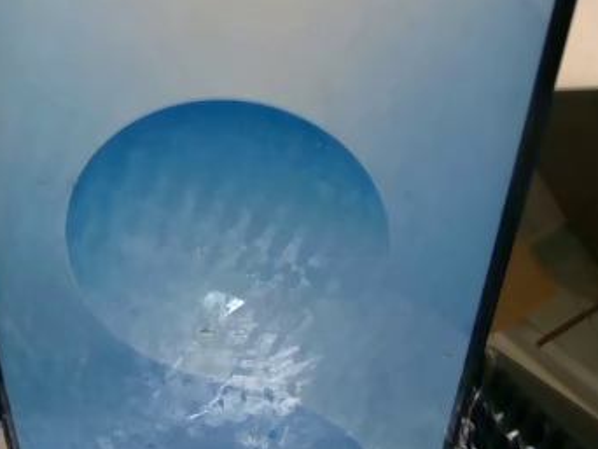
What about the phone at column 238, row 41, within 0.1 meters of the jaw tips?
yes
